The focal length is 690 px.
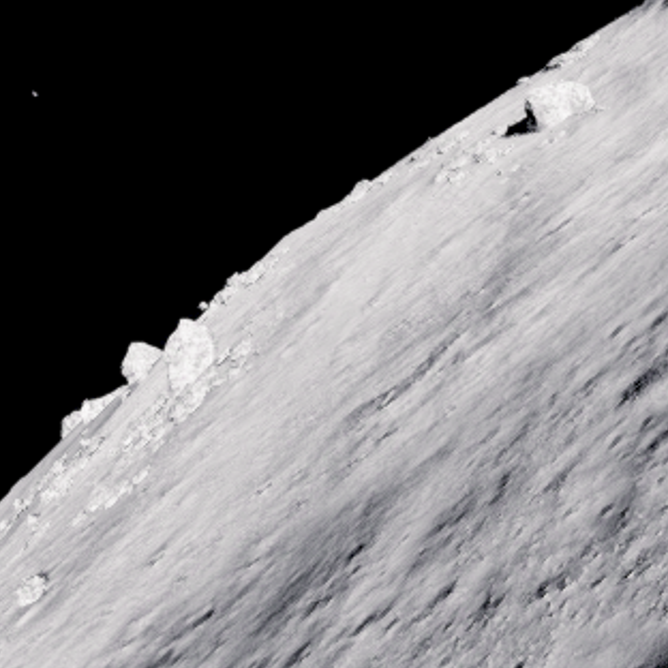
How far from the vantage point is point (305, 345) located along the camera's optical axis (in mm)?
30982

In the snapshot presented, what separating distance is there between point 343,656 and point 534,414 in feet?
17.7

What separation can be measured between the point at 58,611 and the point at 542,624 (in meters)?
21.3

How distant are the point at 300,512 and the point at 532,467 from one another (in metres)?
7.79

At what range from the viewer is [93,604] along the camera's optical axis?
77.9 feet

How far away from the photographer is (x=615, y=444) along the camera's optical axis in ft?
35.6

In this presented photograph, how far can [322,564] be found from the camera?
15.0 metres

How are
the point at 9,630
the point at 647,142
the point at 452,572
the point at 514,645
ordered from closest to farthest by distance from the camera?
the point at 514,645
the point at 452,572
the point at 647,142
the point at 9,630

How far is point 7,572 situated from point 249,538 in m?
22.0

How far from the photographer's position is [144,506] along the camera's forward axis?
28.4m

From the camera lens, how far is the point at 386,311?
27798 millimetres

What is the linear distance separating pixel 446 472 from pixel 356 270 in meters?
21.3

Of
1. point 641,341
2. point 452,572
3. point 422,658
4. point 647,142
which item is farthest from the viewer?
point 647,142

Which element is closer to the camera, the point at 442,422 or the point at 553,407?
the point at 553,407

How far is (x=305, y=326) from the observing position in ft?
109

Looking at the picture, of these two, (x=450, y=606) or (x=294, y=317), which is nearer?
(x=450, y=606)

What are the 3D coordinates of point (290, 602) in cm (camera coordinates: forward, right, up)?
(1460, -85, -501)

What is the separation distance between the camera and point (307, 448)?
21.9 metres

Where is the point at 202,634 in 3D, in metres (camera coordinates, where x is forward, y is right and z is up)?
(16.43, -2.85, -6.27)

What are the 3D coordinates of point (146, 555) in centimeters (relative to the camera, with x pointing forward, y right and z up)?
(2402, -605, -686)

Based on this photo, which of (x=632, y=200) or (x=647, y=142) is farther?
(x=647, y=142)

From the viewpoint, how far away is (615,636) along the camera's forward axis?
7.84 metres

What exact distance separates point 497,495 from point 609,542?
3099 millimetres
